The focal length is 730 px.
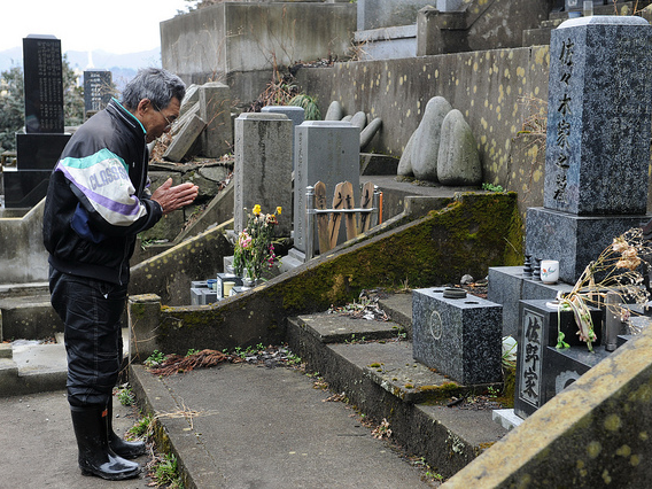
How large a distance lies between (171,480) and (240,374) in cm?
152

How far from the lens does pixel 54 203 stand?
374cm

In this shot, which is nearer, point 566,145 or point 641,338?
point 641,338

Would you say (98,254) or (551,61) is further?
(551,61)

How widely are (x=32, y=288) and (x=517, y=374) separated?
25.2ft

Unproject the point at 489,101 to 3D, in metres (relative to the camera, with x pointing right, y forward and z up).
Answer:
(1.69, 7.57, 1.48)

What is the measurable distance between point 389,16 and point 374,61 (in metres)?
2.81

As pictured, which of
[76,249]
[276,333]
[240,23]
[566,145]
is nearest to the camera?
[76,249]

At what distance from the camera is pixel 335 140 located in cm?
722

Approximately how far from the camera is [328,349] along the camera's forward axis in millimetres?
5113

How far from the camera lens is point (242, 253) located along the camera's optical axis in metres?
7.03

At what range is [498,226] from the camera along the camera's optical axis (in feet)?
20.3

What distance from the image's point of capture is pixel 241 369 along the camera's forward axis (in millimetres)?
5546

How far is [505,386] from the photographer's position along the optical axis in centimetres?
417

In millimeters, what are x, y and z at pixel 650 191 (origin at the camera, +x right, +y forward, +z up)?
(2184, 4937, 359)

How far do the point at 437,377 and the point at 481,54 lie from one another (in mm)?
4525

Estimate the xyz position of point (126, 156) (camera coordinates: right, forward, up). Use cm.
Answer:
(-105, 385, 46)

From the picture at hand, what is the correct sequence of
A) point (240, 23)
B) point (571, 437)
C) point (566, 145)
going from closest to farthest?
point (571, 437)
point (566, 145)
point (240, 23)

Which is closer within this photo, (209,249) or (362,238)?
(362,238)

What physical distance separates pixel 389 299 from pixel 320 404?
1445 mm

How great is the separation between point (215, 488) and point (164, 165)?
7744 mm

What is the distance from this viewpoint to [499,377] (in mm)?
4232

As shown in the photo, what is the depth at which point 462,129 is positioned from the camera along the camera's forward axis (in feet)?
24.8
